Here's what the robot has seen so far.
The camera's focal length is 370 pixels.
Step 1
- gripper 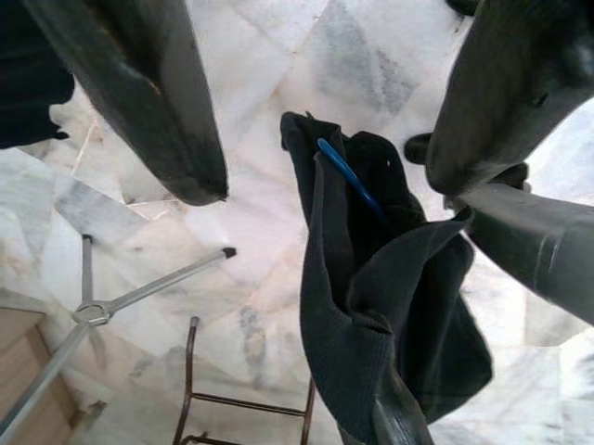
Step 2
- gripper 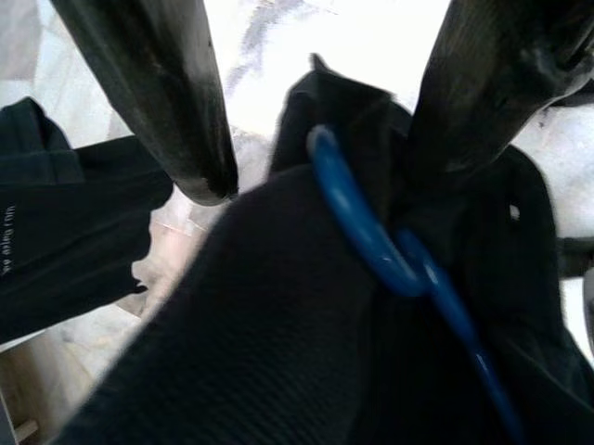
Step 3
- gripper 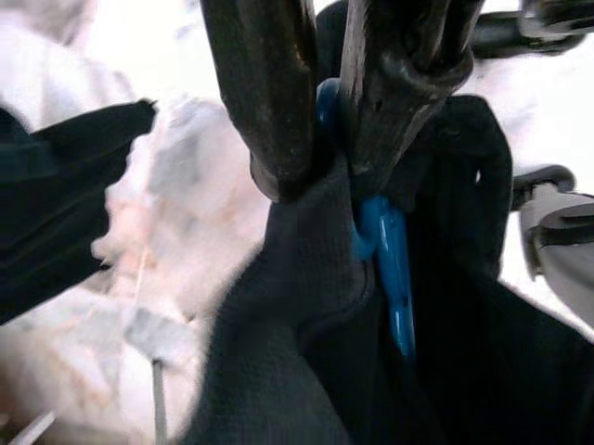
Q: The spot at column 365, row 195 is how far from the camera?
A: 90 mm
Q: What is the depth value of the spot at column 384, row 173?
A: 79 mm
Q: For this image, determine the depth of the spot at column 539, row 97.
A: 594 mm
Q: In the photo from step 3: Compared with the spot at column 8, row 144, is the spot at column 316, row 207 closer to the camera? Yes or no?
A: yes
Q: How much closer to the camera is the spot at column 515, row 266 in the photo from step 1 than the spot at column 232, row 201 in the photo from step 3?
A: 485 mm
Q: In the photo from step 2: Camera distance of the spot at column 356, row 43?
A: 687 mm
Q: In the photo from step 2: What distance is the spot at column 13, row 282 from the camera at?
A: 457 mm
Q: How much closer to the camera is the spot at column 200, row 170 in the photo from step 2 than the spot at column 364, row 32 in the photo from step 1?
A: 632 mm
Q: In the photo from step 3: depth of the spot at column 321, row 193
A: 71 mm
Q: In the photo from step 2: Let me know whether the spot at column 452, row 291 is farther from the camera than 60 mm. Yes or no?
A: yes
